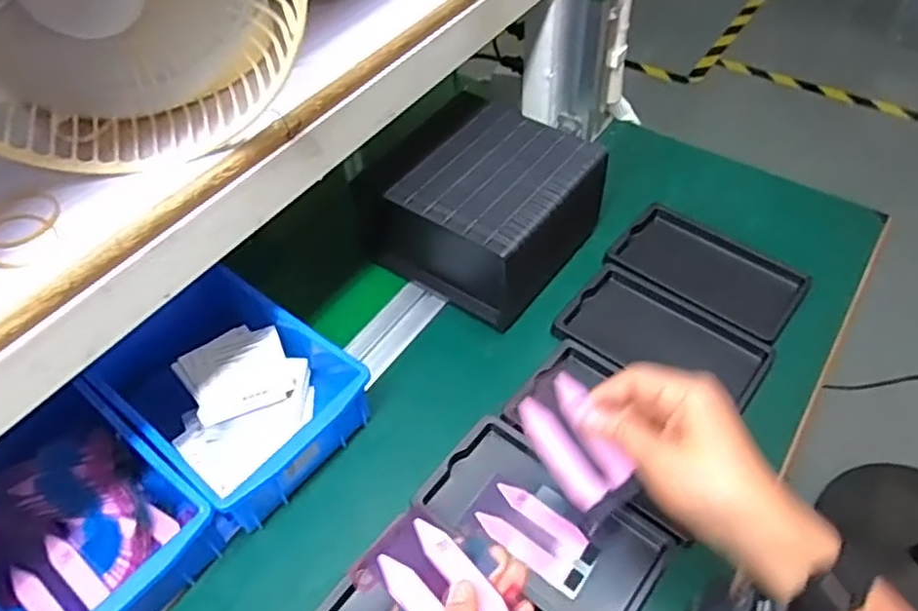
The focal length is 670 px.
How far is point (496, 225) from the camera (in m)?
0.551
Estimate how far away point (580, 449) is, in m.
0.407
